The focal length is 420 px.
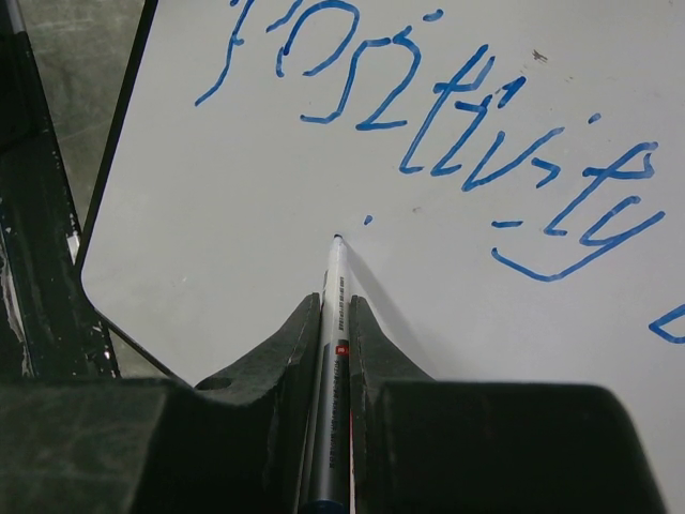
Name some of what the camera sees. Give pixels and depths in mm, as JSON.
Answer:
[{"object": "slim white marker pen", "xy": [334, 278], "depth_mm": 153}]

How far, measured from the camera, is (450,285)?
0.601 ft

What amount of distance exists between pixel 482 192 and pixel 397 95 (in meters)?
0.050

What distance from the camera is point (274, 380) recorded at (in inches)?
3.14

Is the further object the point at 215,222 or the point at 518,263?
the point at 215,222

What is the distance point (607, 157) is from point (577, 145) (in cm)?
1.1

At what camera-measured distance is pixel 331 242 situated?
0.195 metres

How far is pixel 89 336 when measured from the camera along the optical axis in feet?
1.085

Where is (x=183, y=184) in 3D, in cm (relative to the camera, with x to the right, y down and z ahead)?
(-8.4, -3.5, 21.2)

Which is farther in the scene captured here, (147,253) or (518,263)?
(147,253)

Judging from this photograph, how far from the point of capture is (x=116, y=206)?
23.4 cm

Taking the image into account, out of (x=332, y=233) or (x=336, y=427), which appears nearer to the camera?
(x=336, y=427)

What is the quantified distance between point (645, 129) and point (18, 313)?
427 millimetres

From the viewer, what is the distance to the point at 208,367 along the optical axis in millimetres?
254

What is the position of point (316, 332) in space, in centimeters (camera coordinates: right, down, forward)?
(-1.0, 2.3, 12.6)

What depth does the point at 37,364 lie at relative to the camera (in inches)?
12.93

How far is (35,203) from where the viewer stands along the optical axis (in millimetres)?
360

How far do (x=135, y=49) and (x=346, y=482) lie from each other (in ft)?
0.673
